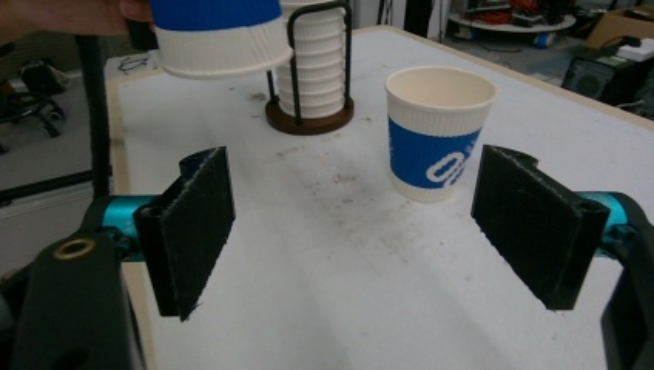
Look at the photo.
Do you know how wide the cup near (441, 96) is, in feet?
0.2
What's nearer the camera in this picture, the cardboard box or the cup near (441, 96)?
cup
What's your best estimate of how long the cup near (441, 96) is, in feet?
0.4
